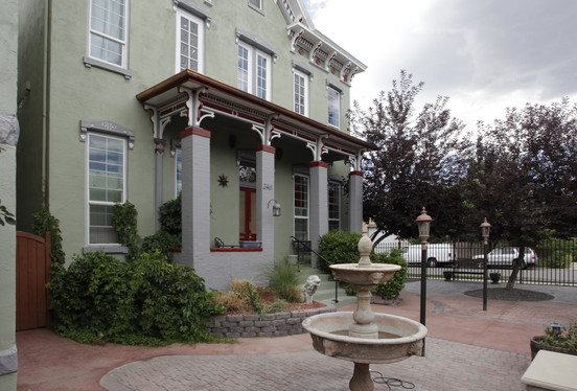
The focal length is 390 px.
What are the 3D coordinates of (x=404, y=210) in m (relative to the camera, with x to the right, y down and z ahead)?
(4.27, 0.56, 14.77)

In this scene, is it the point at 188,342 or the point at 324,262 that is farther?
the point at 324,262

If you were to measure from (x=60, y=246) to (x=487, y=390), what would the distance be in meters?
7.97

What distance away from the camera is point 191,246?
8672 mm

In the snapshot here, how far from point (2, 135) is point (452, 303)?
11.9 m

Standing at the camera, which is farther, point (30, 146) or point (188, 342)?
point (30, 146)

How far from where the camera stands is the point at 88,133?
8631mm

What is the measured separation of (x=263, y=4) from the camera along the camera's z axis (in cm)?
1311

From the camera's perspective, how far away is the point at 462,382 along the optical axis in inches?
220

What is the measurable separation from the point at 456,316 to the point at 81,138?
9959 mm

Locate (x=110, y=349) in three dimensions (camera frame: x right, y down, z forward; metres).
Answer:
(-3.02, 2.61, 6.59)

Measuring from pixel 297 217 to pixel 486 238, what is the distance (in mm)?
6066

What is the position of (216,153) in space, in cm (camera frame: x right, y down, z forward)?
(-210, -124, 1138)

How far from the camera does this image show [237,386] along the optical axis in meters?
5.21

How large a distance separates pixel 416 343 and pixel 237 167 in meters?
8.62

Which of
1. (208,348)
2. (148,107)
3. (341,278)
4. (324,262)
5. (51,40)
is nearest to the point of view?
(341,278)

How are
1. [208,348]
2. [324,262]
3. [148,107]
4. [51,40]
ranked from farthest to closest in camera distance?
[324,262]
[148,107]
[51,40]
[208,348]

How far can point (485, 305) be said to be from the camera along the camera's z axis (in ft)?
35.6

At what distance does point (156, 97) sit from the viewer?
9.34 m

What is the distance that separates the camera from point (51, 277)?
788cm

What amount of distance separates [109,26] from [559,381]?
1046cm

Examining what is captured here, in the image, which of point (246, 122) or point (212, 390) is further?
point (246, 122)

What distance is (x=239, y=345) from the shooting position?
7.02 meters
